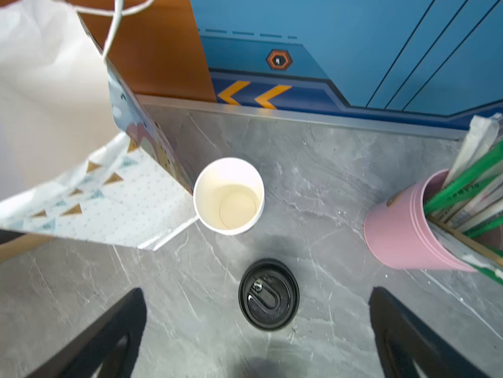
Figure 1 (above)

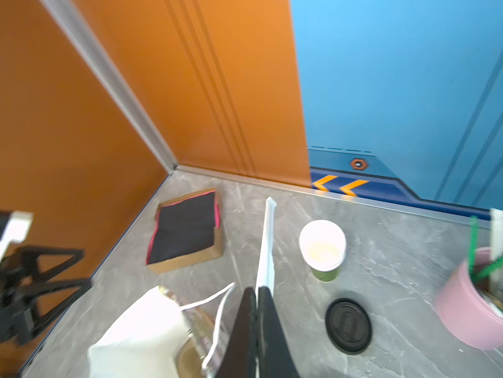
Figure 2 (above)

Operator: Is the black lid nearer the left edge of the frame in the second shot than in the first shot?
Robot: no
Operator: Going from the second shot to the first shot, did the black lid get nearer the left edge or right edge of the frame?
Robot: left edge
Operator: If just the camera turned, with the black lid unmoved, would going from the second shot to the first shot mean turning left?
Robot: no
